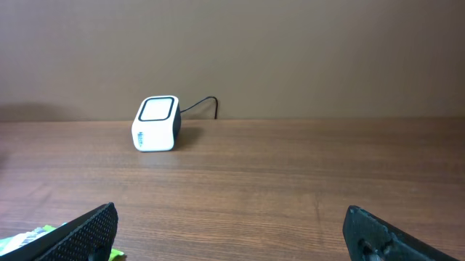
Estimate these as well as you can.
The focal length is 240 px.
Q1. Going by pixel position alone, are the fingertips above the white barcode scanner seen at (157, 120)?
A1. No.

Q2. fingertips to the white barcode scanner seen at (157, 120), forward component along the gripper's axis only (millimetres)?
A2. About 386 millimetres along the axis.

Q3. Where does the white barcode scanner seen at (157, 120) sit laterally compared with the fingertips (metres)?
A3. 0.156 metres left, roughly.

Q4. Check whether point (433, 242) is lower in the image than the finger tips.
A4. Yes.

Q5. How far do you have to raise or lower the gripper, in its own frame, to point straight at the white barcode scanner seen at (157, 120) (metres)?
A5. It's 0.117 metres down.

